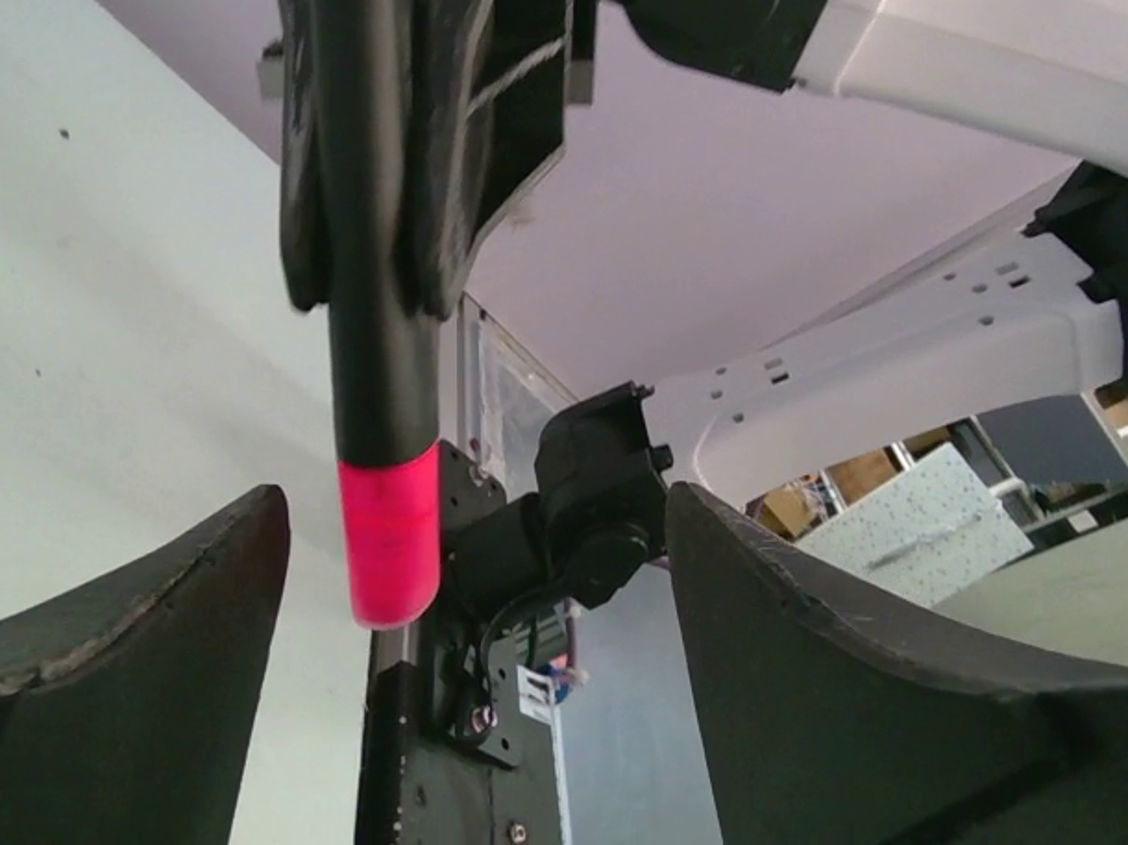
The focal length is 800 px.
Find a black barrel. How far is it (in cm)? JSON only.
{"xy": [365, 237], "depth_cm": 11.6}
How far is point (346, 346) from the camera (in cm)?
12.1
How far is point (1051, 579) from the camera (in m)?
3.84
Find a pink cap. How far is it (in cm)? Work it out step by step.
Pixel: (389, 540)
Edge pixels: (346, 535), (439, 535)
Apparent size = 439 - 346 = 93 px
Actual size ≈ 1.6 cm
Depth = focal length × actual size / apparent size = 800 × 1.6 / 93 = 13.8 cm
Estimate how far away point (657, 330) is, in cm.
74.6
